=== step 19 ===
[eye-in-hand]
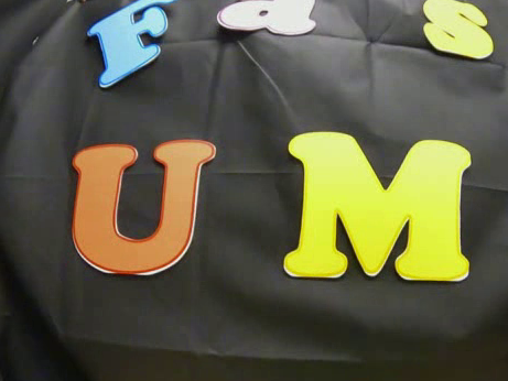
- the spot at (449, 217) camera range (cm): 55.3
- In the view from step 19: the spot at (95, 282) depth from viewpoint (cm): 60.5
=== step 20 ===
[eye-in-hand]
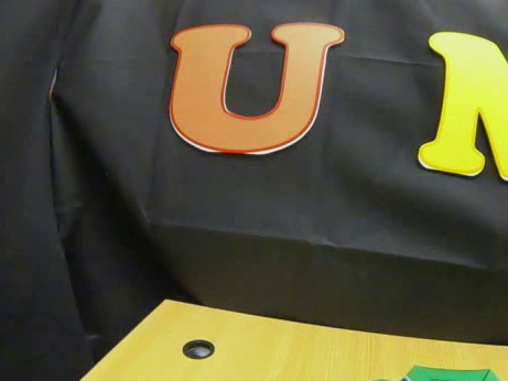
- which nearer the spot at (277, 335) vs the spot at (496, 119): spot at (496, 119)
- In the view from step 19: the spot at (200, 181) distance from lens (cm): 63.7
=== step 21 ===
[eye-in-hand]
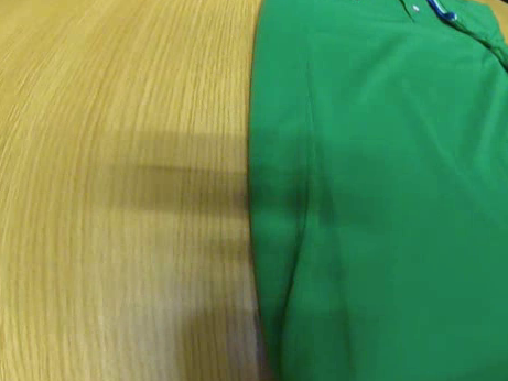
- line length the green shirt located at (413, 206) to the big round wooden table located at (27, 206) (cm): 19.0
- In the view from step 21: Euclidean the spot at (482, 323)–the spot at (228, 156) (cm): 15.9
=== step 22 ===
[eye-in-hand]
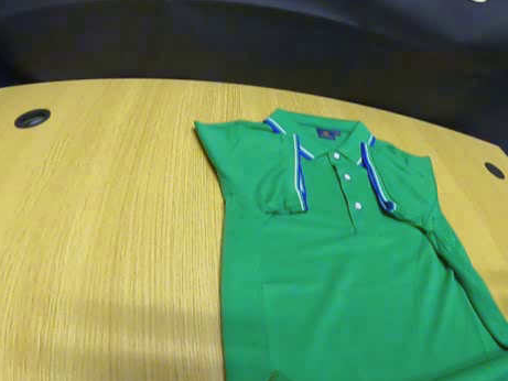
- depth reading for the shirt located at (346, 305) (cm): 27.3
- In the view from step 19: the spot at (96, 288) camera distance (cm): 60.2
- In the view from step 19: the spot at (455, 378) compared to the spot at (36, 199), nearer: spot at (455, 378)
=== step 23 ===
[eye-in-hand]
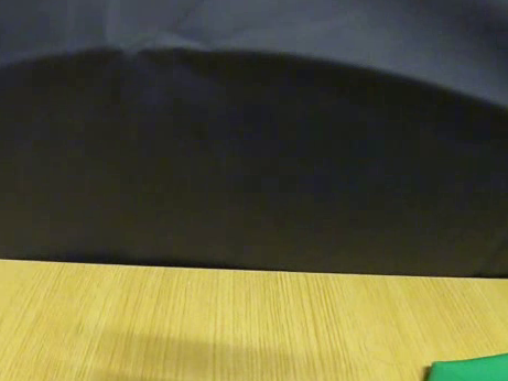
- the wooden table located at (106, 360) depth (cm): 16.7
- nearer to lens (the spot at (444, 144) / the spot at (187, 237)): spot at (444, 144)
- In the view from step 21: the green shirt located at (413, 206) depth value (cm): 16.7
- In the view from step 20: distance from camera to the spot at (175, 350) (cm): 48.5
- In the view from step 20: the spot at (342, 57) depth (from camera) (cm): 53.6
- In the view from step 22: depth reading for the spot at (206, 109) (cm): 50.2
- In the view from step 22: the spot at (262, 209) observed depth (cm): 34.5
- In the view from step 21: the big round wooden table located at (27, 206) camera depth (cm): 14.3
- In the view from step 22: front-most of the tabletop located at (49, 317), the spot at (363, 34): tabletop located at (49, 317)
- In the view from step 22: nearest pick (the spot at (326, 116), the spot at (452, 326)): spot at (452, 326)
